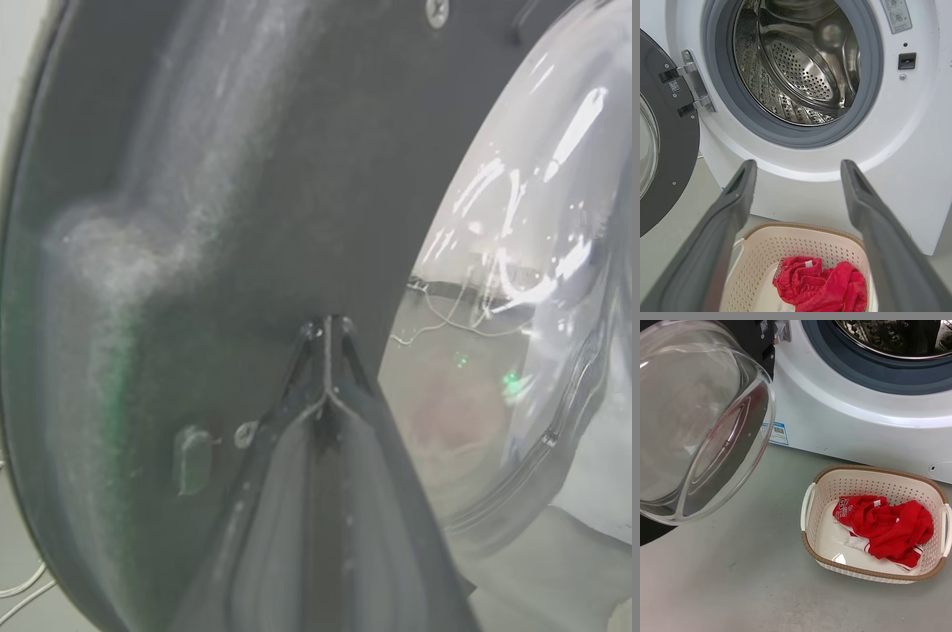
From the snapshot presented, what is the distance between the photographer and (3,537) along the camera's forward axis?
696 millimetres

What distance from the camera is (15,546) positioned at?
0.679 metres

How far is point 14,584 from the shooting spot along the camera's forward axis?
626mm

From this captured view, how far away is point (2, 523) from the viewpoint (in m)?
0.719

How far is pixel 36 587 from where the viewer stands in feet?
2.041
